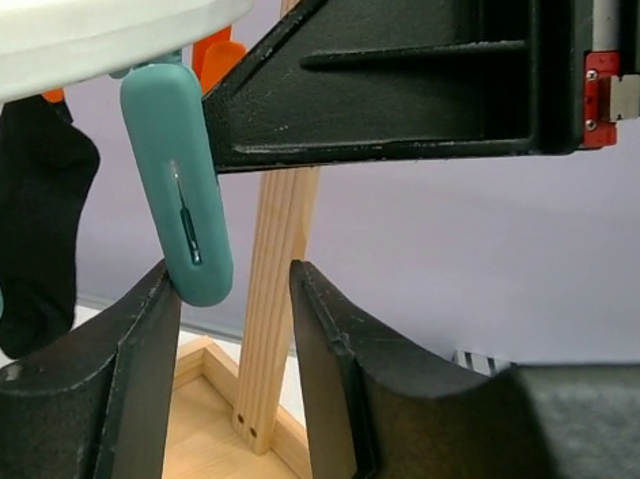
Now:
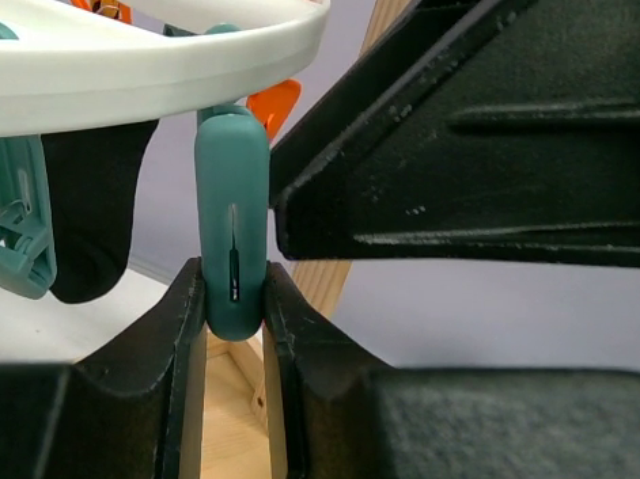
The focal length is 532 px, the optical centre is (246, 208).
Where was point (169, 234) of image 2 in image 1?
[126, 266]
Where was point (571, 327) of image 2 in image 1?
[527, 292]
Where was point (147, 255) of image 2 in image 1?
[108, 292]
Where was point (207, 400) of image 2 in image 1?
[187, 427]
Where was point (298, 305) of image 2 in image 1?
on the gripper
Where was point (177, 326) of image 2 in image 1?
on the gripper
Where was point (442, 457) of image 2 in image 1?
on the gripper
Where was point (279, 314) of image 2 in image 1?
on the gripper
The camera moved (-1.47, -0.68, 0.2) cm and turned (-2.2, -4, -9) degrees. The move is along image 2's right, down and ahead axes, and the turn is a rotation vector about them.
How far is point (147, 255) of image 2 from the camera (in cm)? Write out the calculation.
Same point in image 1: (108, 292)
Lens distortion: small
Corrected for the turn = (108, 292) rotated by (2.2, 4, 9) degrees = (138, 251)
Shift in x = 138 - 147 = -9 px, too small to triangulate
Estimated depth ≈ 81.0 cm
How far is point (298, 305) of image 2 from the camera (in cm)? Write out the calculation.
Same point in image 1: it moves with the camera, so can't triangulate
Estimated depth ≈ 10.8 cm
